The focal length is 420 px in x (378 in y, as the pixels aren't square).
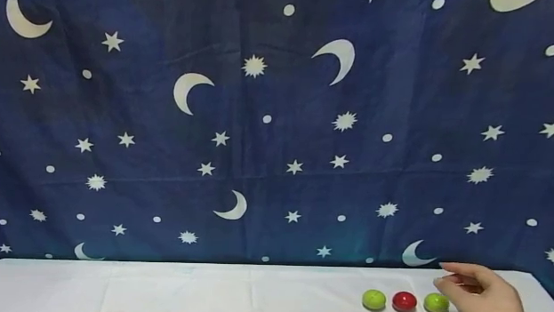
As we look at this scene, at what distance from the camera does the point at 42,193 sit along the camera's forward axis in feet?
2.199

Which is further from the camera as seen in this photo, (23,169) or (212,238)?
(212,238)

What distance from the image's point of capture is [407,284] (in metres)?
0.751

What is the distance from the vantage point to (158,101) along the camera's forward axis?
2.054ft

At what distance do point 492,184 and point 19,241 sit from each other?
850mm

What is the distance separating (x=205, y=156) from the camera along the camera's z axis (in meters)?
0.677

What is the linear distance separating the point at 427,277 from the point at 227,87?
20.04 inches

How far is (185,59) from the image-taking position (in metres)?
0.606

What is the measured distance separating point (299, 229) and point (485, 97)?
353 mm

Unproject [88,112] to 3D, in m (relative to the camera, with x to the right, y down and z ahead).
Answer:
(-0.285, -0.078, 0.611)

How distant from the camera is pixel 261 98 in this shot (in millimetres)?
667

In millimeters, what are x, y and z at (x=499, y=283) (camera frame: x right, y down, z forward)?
(272, 180, 569)

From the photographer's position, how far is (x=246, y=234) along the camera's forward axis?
76.6cm

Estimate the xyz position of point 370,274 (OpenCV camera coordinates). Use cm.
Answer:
(16.7, 23.8, 77.5)

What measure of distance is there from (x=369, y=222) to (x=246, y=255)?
23.2 cm

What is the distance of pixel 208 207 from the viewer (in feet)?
2.384

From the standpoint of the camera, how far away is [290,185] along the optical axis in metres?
0.741

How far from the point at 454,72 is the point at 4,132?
67.7 centimetres

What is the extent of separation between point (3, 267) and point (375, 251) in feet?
2.386
